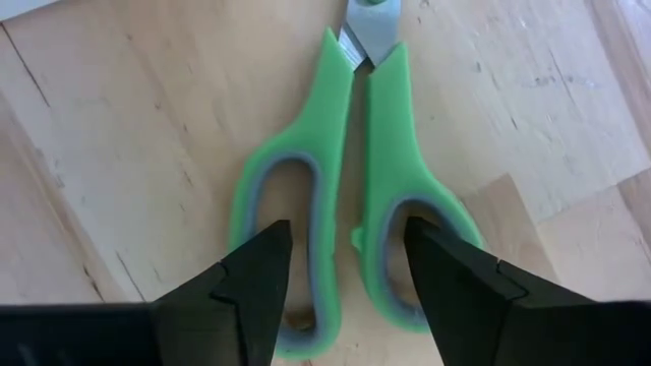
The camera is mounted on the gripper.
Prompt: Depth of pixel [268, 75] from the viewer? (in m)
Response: 0.110 m.

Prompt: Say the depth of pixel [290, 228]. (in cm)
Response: 11.0 cm.

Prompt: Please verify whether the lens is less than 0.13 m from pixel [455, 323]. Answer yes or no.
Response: Yes.

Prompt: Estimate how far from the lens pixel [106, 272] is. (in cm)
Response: 11.5 cm.

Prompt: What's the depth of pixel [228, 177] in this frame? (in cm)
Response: 11.2 cm.

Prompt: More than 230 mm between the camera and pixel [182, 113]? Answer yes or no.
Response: No.

